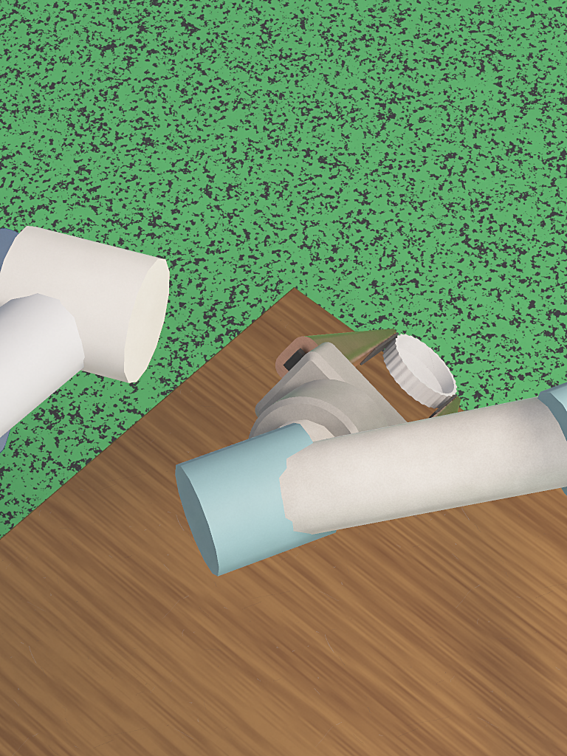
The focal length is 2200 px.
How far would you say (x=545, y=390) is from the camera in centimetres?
105.0

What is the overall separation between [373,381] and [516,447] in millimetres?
685

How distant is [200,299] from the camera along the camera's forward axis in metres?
2.935

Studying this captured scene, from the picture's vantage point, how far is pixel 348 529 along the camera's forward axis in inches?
65.07

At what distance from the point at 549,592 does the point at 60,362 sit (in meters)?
0.550

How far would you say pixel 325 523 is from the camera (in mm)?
1084

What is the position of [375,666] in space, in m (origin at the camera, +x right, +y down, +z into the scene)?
(0.066, 0.208, 1.585)

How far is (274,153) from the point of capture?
3.084 metres

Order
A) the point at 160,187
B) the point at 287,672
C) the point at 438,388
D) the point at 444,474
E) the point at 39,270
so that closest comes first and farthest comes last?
1. the point at 444,474
2. the point at 39,270
3. the point at 438,388
4. the point at 287,672
5. the point at 160,187

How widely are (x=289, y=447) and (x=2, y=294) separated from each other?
0.706 feet

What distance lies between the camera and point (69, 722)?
1.563m

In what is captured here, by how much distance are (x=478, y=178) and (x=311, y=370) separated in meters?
1.882

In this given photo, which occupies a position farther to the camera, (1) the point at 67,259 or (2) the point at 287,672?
(2) the point at 287,672

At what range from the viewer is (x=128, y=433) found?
1.706 metres

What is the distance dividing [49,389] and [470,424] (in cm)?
26.2

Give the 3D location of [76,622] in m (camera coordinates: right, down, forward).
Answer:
(-0.151, 0.179, 1.610)

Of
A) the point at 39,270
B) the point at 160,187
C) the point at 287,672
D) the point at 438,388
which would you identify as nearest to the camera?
the point at 39,270

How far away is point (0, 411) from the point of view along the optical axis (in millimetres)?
1178

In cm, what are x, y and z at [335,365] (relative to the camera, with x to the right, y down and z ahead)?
(2.9, -0.7, 121.2)

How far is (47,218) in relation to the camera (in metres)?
3.020

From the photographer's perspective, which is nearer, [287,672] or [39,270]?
[39,270]

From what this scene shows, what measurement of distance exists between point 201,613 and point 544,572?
0.255 meters
